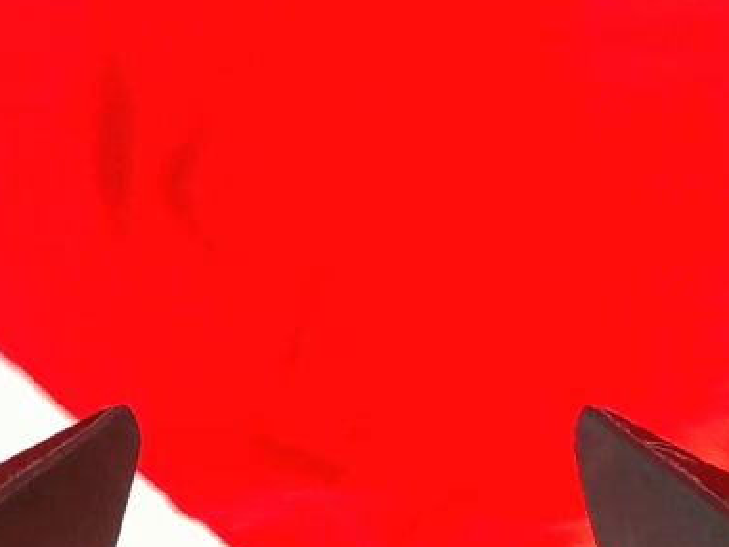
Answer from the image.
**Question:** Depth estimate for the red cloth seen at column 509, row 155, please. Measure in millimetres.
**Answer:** 153

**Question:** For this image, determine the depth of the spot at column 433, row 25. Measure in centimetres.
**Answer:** 14.6

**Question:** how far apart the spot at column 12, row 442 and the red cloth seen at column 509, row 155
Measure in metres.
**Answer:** 0.159

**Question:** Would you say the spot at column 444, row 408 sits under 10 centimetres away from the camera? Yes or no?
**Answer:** No

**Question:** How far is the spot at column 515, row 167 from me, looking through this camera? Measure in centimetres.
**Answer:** 15.4

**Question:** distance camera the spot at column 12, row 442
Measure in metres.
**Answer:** 0.210

